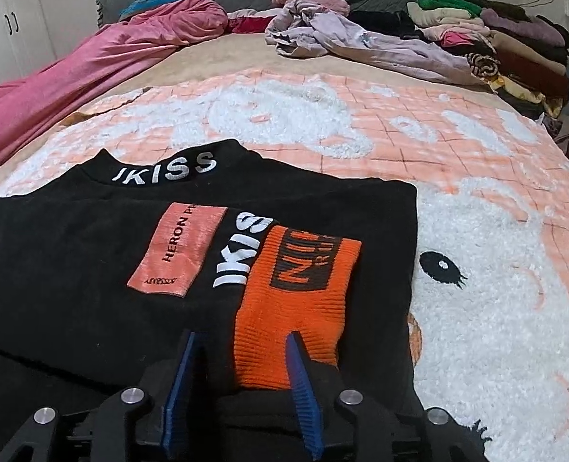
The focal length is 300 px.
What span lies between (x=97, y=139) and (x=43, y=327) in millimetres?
322

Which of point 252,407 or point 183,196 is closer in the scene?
point 252,407

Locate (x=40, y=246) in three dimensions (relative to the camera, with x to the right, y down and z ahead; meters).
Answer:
(-0.177, 0.006, 0.164)

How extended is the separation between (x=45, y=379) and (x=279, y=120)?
33.3cm

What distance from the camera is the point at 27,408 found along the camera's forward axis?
0.092 m

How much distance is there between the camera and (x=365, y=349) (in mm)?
124

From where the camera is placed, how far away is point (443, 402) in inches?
4.48

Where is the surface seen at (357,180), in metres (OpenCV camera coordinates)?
(0.055, -0.038, 0.217)

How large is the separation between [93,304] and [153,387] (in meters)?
0.092

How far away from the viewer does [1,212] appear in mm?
188

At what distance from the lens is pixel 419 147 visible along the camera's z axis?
0.297 meters

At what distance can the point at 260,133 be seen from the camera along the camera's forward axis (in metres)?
0.311

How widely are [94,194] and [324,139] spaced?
22.7 centimetres

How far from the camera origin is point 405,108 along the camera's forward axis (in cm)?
39.8

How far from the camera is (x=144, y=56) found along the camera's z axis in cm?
79.6

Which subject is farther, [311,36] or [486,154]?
[311,36]

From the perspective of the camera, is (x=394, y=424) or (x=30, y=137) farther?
(x=30, y=137)
